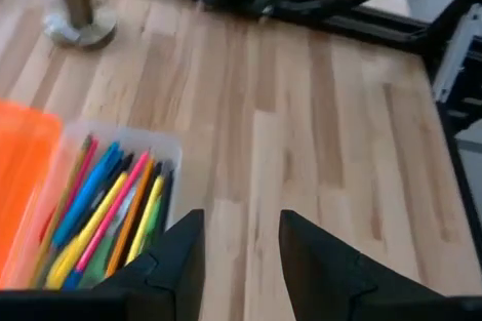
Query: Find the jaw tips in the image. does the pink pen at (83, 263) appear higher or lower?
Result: lower
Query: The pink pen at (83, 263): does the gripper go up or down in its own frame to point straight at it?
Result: down
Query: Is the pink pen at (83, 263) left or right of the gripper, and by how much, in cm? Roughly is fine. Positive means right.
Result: -14
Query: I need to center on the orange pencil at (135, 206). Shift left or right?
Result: left
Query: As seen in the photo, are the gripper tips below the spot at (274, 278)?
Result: no
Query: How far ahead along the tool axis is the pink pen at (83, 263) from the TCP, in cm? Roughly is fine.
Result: 17
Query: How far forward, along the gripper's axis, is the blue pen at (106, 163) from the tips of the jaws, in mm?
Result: 258
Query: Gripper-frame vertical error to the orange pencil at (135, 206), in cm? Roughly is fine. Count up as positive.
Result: -11
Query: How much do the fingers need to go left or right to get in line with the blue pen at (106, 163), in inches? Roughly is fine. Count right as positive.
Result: -5
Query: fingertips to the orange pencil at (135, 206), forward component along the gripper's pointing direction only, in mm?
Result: 230
